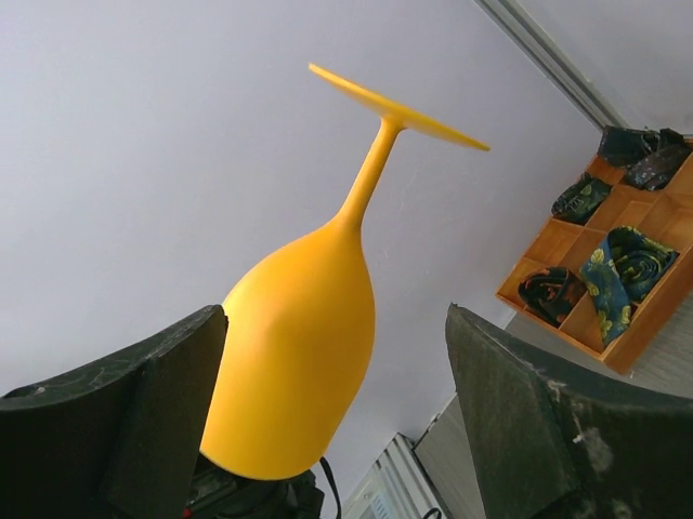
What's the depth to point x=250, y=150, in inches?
26.3 in

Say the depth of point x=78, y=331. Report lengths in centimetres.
68.3 cm

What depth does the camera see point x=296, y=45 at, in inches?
25.3 in

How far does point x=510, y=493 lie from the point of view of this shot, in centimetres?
9.4 cm

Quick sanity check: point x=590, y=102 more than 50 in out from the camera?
no

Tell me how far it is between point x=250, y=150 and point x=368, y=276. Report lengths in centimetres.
53.9 cm

